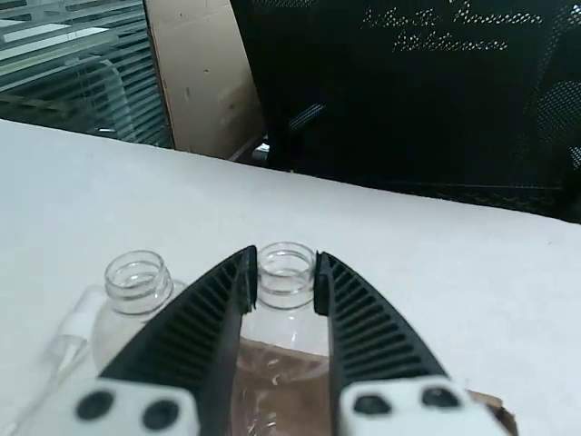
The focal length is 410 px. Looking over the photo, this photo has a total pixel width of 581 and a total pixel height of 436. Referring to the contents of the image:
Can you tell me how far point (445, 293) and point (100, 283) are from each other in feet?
0.82

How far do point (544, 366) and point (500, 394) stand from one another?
38 mm

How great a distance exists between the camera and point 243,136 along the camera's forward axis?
1518 millimetres

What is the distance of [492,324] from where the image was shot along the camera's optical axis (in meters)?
0.27

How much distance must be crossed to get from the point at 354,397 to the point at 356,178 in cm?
51.1

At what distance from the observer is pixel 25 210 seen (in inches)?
14.81

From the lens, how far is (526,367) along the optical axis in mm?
240

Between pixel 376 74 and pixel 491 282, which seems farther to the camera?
pixel 376 74

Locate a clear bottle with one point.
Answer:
[288,272]

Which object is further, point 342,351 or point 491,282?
point 491,282

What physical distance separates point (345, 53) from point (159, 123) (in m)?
0.86

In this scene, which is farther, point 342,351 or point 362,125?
point 362,125

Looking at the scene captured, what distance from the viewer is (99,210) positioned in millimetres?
380

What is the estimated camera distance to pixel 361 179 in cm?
57.3

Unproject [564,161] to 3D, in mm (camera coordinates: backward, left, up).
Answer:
(-467, -300, 65)

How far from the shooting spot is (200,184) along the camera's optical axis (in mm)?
422

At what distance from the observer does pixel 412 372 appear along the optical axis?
0.09 m

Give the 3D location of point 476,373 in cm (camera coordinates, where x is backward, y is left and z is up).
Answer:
(-23.7, -10.2, -9.0)
